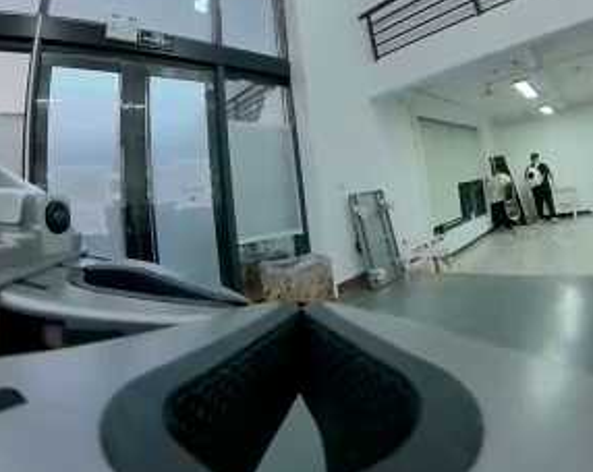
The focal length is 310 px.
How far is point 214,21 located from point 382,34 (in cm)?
242.9

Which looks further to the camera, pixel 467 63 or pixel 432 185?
pixel 432 185

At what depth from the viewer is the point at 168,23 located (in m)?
2.503

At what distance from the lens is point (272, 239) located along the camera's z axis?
11.323ft

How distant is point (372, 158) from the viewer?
3957mm

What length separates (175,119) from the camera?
2660mm

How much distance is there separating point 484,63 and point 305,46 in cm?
219.2

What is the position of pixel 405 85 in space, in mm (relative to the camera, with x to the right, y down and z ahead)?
(1443, -1905, 3593)

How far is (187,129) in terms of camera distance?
9.031 ft

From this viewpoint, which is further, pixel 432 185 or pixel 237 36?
pixel 432 185

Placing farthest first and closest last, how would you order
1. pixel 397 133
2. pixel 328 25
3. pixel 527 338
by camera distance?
pixel 397 133
pixel 328 25
pixel 527 338

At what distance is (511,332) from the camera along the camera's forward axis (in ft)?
6.668

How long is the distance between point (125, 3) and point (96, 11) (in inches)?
12.26

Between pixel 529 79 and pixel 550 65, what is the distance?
40.6 cm

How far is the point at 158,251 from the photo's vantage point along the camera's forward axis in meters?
2.665

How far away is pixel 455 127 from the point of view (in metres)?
5.692

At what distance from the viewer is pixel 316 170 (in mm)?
3410

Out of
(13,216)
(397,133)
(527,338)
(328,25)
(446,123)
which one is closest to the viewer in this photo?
(13,216)

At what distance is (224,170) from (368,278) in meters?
2.054

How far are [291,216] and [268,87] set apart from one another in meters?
1.529

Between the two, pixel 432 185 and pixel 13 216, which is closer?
pixel 13 216

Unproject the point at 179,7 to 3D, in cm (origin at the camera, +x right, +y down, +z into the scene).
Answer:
(-126.4, -230.4, 254.7)

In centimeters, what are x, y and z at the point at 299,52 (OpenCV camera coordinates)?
(3.1, -213.0, 322.1)
